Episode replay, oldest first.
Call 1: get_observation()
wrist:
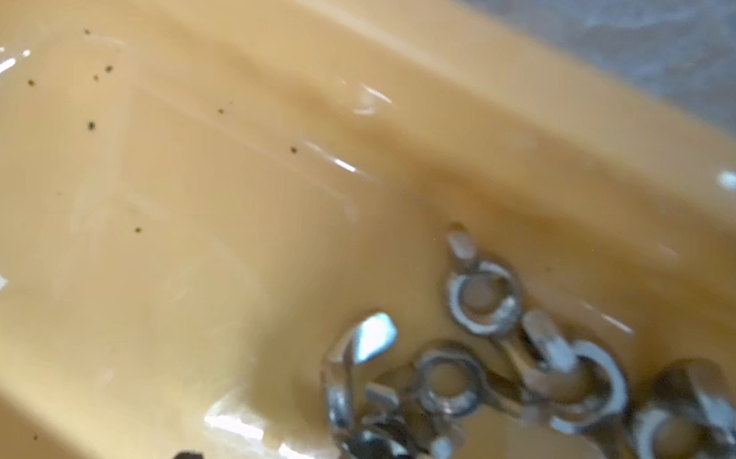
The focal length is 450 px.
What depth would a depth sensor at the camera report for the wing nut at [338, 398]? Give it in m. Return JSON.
{"value_m": 0.107}
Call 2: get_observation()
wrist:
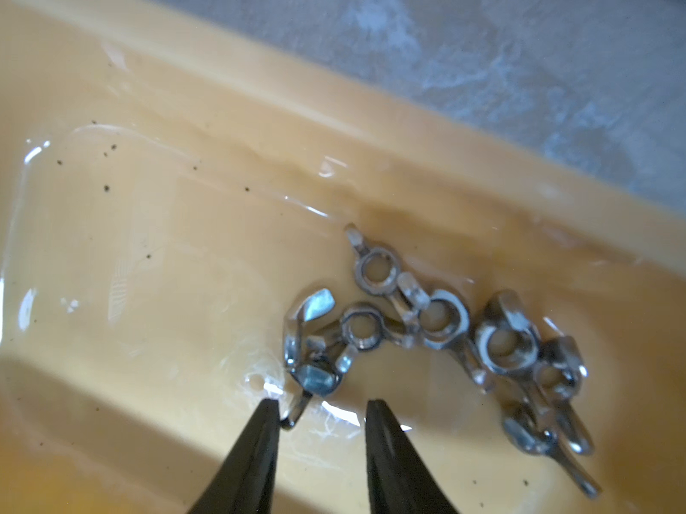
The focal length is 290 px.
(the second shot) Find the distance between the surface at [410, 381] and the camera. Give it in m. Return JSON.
{"value_m": 0.107}
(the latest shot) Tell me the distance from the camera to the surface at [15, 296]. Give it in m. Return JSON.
{"value_m": 0.108}
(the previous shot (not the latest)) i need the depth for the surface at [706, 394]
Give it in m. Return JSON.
{"value_m": 0.101}
